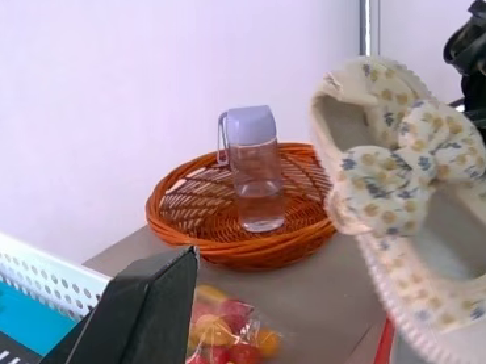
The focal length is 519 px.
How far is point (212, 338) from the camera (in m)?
0.410
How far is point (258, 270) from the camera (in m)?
0.551
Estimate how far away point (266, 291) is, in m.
0.526
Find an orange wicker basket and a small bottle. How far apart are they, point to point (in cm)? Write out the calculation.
Orange wicker basket: at (227, 200), depth ~ 64.8 cm
Small bottle: at (254, 162), depth ~ 55.5 cm
Gap in the image plane ~ 5.3 cm
Depth gap = 64.8 - 55.5 = 9.3 cm
Straight-line distance = sqrt(gap in the image plane**2 + depth gap**2) = sqrt(5.3**2 + 9.3**2) = 10.7 cm
